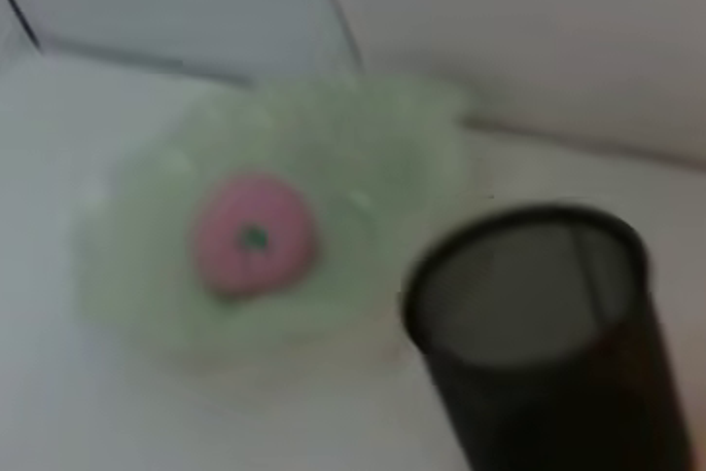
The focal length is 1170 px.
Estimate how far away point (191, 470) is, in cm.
54.5
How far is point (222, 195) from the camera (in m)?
0.637
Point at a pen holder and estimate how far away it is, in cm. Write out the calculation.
Location: (553, 374)
Opposite edges: (444, 407), (668, 354)
Size in pixels = sqrt((668 - 444)**2 + (407 - 354)**2) = 230 px
True size ~ 7.6 cm
Distance from the camera = focal length * true size / size in pixels = 1170 * 7.6 / 230 = 38.7 cm
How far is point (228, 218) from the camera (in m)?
0.604
